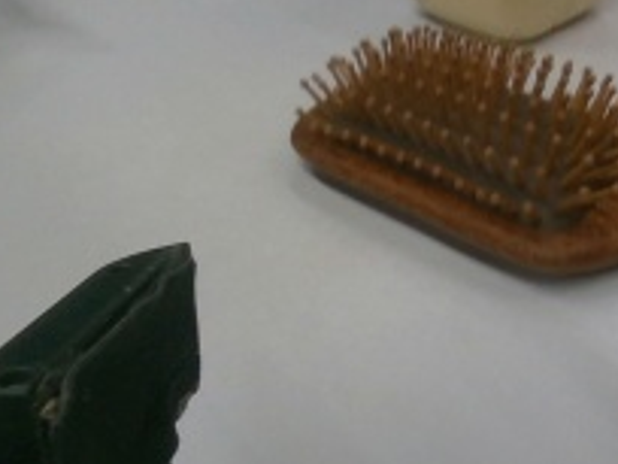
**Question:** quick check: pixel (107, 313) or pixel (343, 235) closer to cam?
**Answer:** pixel (107, 313)

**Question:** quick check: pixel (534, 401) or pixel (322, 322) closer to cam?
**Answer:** pixel (534, 401)

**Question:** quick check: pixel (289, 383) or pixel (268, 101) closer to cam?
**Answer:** pixel (289, 383)

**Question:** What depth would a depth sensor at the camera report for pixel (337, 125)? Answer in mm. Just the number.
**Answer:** 235

